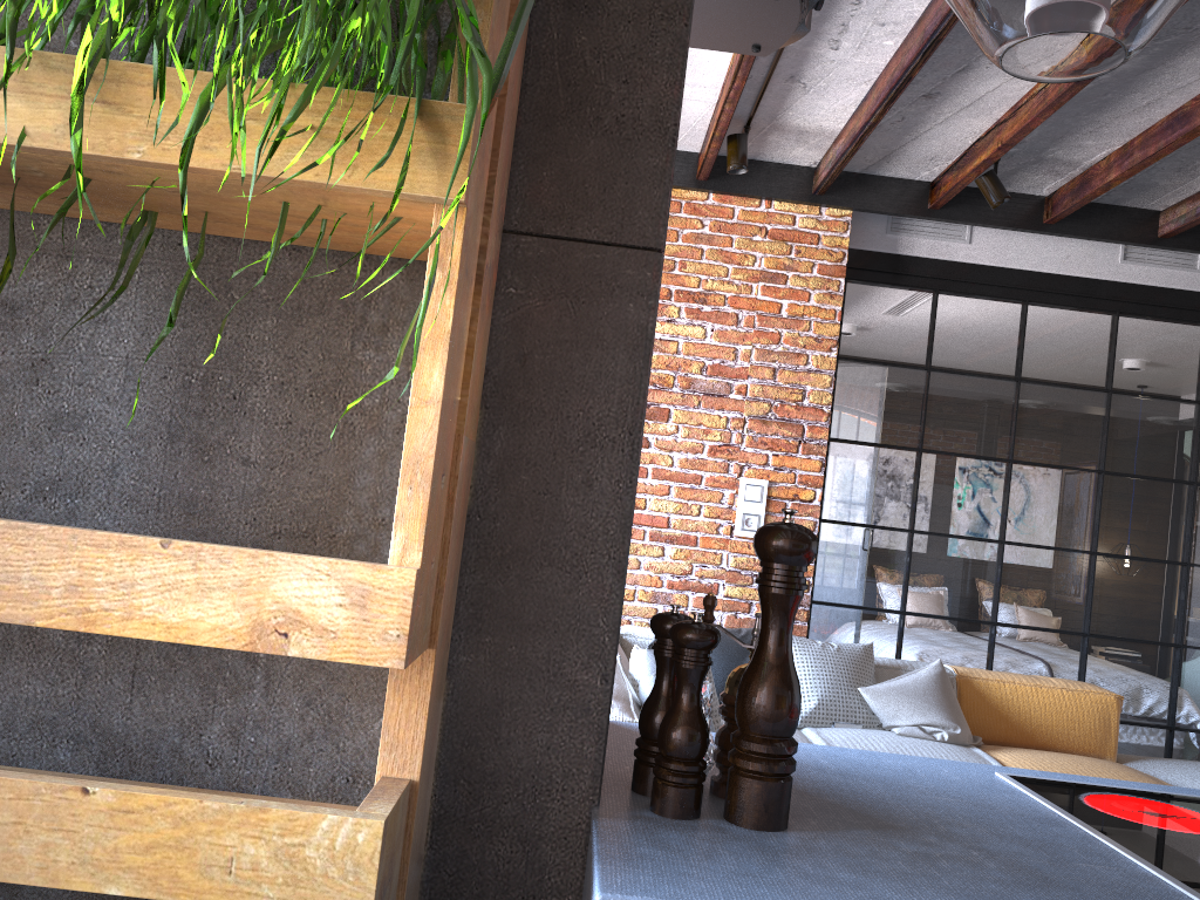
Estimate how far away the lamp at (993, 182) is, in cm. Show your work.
Edges: (985, 171), (1004, 201)
True span ~ 14.4 cm
Apparent span = sqrt((1004 - 985)**2 + (201 - 171)**2) = 36 px
Focal length ~ 1040 px
Depth = focal length * true span / apparent span = 1040 * 14.4 / 36 = 416.0 cm
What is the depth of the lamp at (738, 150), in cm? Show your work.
Edges: (737, 133), (736, 175)
True span ~ 16.8 cm
Apparent span = sqrt((737 - 736)**2 + (175 - 133)**2) = 42 px
Depth = focal length * true span / apparent span = 1040 * 16.8 / 42 = 416.0 cm
